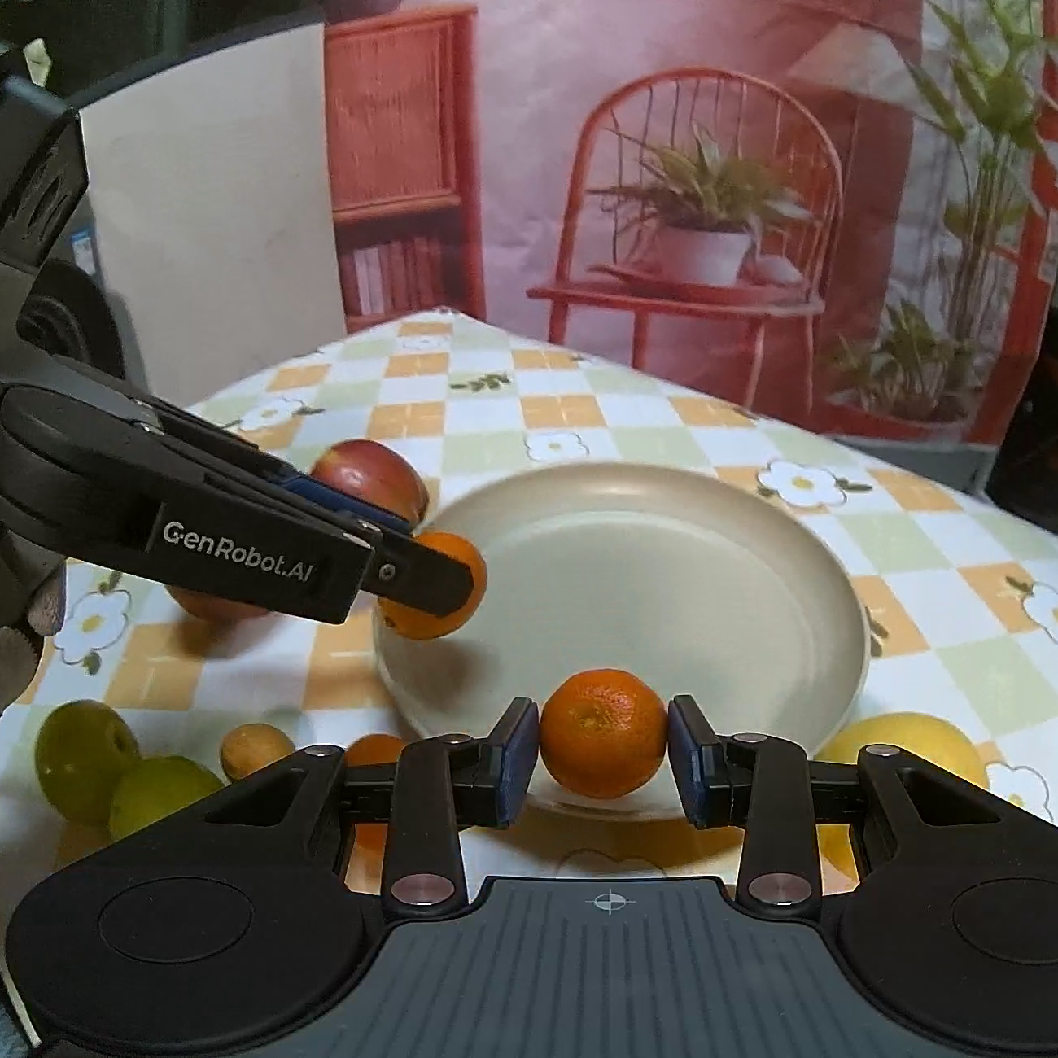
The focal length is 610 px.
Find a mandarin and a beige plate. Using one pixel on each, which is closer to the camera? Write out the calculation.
Mandarin: at (605, 721), depth: about 13.5 cm
Beige plate: at (673, 578), depth: about 28.2 cm
Compare the depths: 13.5 < 28.2
Closer: mandarin
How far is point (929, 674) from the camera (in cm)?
24.5
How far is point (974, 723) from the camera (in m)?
0.22
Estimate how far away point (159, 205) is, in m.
0.81
